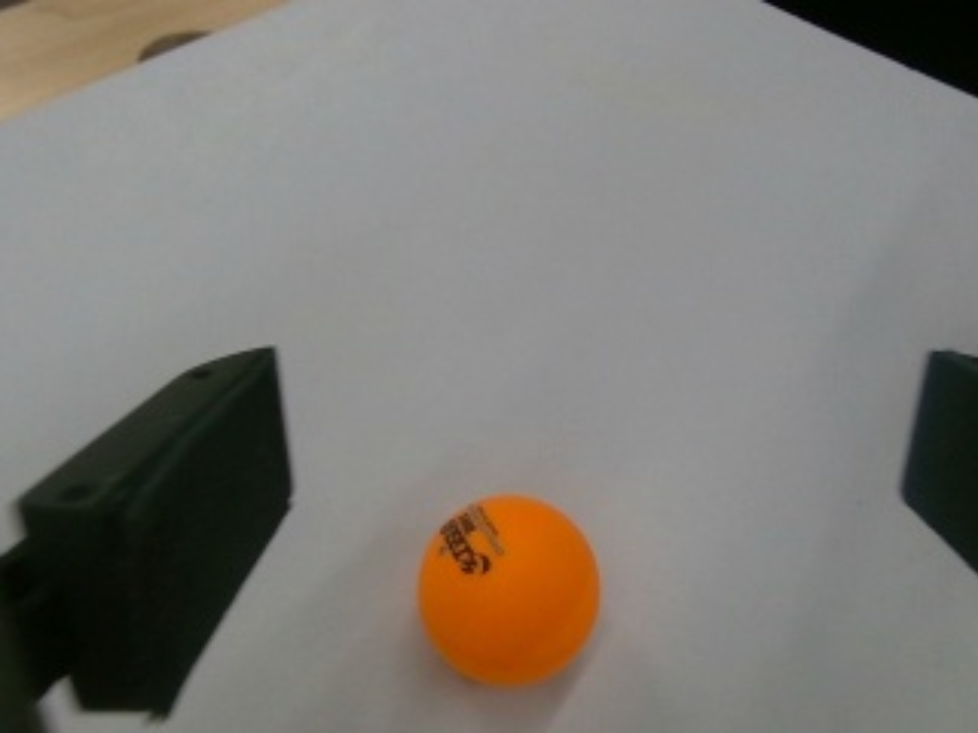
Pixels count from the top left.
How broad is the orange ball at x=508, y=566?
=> roughly 0.037 metres
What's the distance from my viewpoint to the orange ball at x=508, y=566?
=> 0.131 metres.
